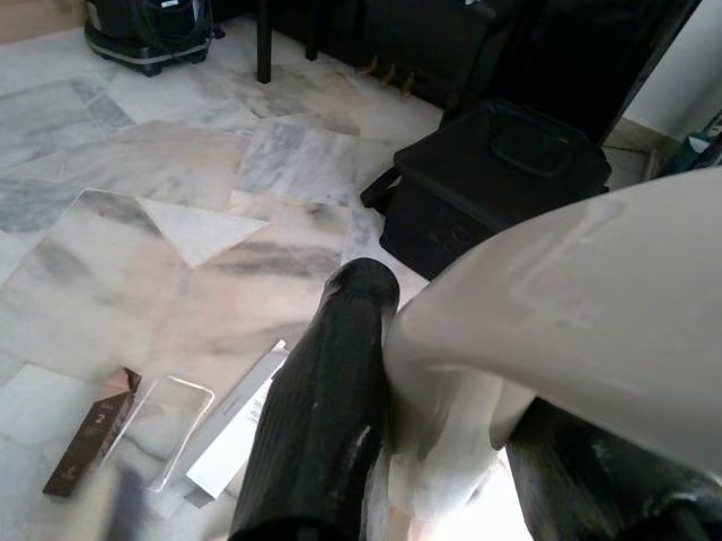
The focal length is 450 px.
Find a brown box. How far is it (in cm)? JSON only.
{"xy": [96, 434], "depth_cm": 67.5}
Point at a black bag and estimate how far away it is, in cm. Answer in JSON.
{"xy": [508, 163], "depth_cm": 104.1}
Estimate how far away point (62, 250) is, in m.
0.924
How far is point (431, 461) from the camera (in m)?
0.076
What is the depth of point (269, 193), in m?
1.146
